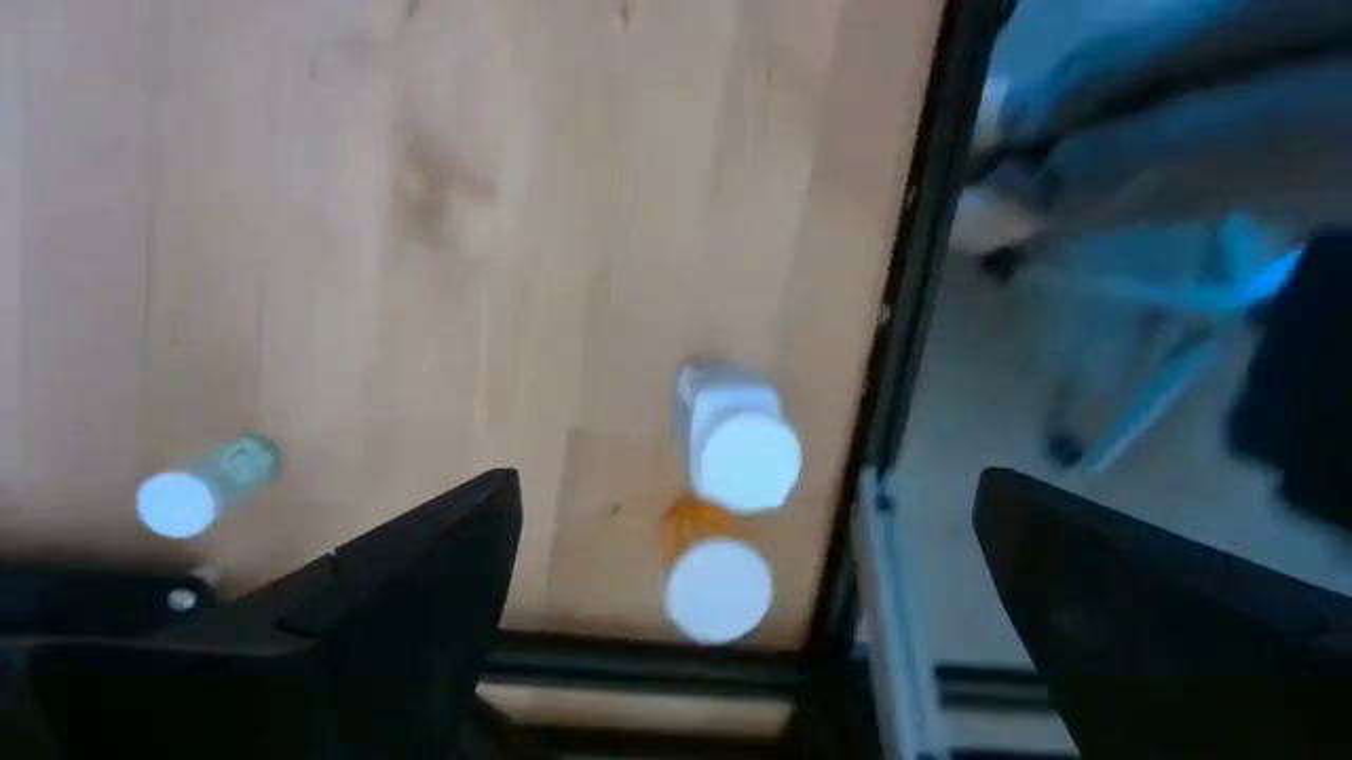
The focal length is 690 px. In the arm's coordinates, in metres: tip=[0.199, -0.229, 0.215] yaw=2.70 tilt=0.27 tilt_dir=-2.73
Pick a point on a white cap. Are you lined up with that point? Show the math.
White cap: pixel (719, 587)
Where the gripper would land: (620, 360)
Error right in the picture ≈ 0.033 m
Error up in the picture ≈ -0.089 m
Picture right, in the arm's axes = (cos(yaw), sin(yaw)) = (cos(2.70), sin(2.70)) = (-0.904, 0.427)
Picture up, in the arm's axes = (-sin(yaw), cos(yaw)) = (-0.427, -0.904)
Move = error right × picture right + error up × picture up = 0.033 × (-0.904, 0.427) + (-0.089) × (-0.427, -0.904) = (0.008, 0.095) m
Target = tip + move = (0.199, -0.229) + (0.008, 0.095) = (0.207, -0.134) m
Distance to move = √(0.008² + 0.095²) = 0.095 m
Lined up (within 0.02 m)? 0.095 ≥ 0.02, so no
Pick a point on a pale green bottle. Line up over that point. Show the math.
Pale green bottle: pixel (201, 490)
Where the gripper would land: (620, 360)
Error right in the picture ≈ -0.164 m
Error up in the picture ≈ -0.040 m
Picture right, in the arm's axes = (cos(yaw), sin(yaw)) = (cos(2.70), sin(2.70)) = (-0.904, 0.427)
Picture up, in the arm's axes = (-sin(yaw), cos(yaw)) = (-0.427, -0.904)
Move = error right × picture right + error up × picture up = -0.164 × (-0.904, 0.427) + (-0.040) × (-0.427, -0.904) = (0.165, -0.034) m
Target = tip + move = (0.199, -0.229) + (0.165, -0.034) = (0.364, -0.263) m
Distance to move = √(0.165² + (-0.034)²) = 0.168 m
Lined up before moving (within 0.02 m)? 0.168 ≥ 0.02, so no
